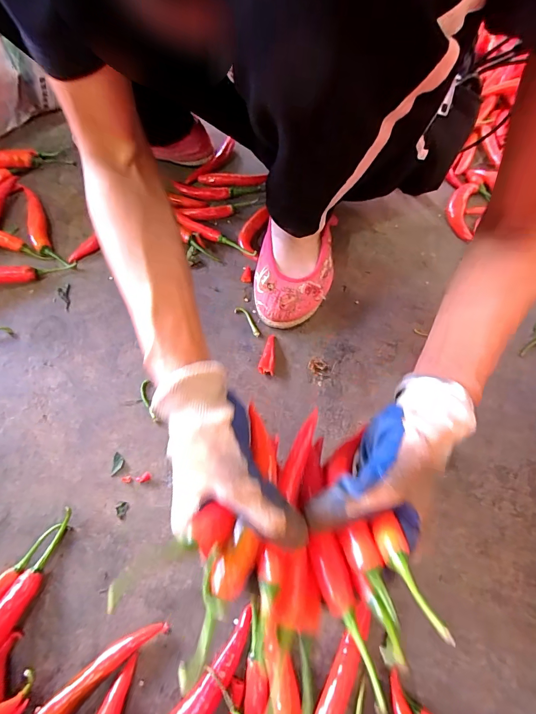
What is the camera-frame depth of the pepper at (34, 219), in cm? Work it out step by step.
Opposite edges: (31, 189), (41, 253)
Real size parallel to the image plane ≈ 9.1 cm
Apparent size = √((41 − 31)² + (253 − 189)²) = 65 px
Focal length ≈ 360 px
Distance from the camera = focal length × real size ÷ apparent size = 360 × 9.1 ÷ 65 = 50.4 cm
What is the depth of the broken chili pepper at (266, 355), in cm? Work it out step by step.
Opposite edges: (271, 334), (264, 375)
Real size parallel to the image plane ≈ 4.9 cm
Apparent size = √((271 − 264)² + (375 − 334)²) = 42 px
Distance from the camera = focal length × real size ÷ apparent size = 360 × 4.9 ÷ 42 = 42.0 cm
